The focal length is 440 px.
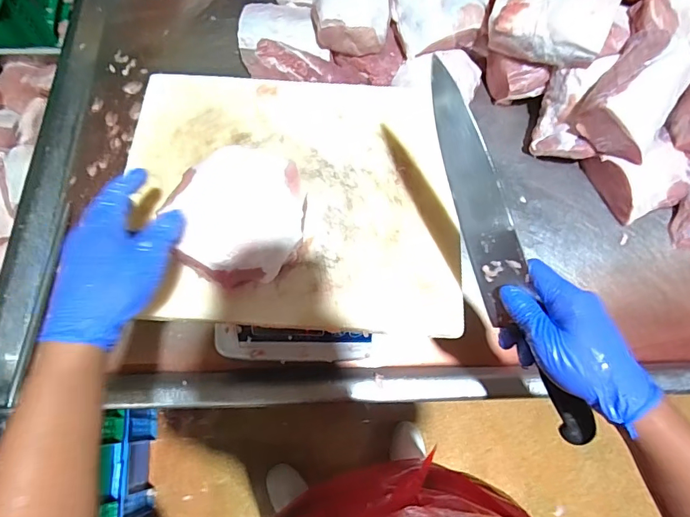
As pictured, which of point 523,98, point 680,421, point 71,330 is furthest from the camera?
point 523,98

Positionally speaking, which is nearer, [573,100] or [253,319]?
[253,319]

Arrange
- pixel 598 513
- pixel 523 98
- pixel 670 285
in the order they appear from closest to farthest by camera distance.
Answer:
pixel 670 285
pixel 523 98
pixel 598 513

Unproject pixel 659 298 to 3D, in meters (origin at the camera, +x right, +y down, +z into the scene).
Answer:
(0.468, 0.060, 0.653)

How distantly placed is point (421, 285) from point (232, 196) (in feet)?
0.68

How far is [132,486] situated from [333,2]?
1.32m

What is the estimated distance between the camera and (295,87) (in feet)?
1.79

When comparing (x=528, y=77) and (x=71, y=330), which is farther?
(x=528, y=77)

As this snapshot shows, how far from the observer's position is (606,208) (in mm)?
707

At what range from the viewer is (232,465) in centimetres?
132.4

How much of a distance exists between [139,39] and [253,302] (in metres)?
0.64

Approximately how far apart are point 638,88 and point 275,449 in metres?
1.24

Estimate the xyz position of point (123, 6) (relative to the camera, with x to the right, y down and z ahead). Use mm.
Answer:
(-419, -477, 829)

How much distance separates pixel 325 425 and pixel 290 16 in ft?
3.64

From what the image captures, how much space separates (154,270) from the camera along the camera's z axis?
0.33 m

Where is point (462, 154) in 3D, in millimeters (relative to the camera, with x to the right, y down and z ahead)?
(103, -91, 383)

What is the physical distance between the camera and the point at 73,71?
75.7cm

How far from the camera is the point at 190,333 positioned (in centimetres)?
61.0

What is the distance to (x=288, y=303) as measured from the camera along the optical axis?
446 millimetres

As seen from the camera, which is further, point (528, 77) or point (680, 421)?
point (528, 77)

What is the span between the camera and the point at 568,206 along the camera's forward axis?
70.7 centimetres

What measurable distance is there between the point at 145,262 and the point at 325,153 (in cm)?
26.1

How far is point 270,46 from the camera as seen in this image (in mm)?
668
